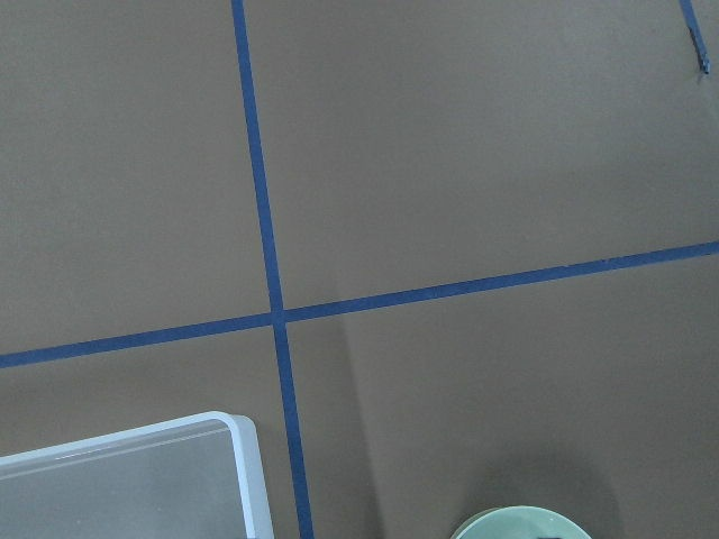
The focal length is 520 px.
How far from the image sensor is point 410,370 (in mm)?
402

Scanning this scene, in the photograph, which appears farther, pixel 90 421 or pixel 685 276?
pixel 685 276

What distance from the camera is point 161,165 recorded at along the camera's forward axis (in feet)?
1.41

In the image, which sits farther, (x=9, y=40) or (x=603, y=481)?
(x=9, y=40)

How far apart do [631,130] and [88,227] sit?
0.46 metres

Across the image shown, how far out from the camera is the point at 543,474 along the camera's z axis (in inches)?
15.34

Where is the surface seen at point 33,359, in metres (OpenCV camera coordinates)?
(-0.248, 0.066, 0.396)

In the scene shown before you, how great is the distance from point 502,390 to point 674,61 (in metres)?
0.33

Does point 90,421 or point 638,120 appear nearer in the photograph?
point 90,421

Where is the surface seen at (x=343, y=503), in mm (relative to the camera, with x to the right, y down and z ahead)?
(-12, 169, 382)

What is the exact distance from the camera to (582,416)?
1.307ft

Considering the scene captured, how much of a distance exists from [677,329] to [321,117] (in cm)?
33.5

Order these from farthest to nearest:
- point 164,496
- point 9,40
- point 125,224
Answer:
1. point 9,40
2. point 125,224
3. point 164,496

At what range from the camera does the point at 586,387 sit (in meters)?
0.40

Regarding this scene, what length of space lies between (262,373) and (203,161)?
0.18m

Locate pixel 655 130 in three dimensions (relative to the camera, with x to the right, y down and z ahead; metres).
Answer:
(0.253, -0.121, 0.446)

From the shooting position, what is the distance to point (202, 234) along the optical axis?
0.42 metres

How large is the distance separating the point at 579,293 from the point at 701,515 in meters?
0.19

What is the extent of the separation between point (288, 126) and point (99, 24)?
7.52 inches

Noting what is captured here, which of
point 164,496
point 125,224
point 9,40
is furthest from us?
point 9,40

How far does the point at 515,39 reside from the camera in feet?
1.51

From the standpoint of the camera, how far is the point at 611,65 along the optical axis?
0.46 meters

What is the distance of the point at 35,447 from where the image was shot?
38.3 cm
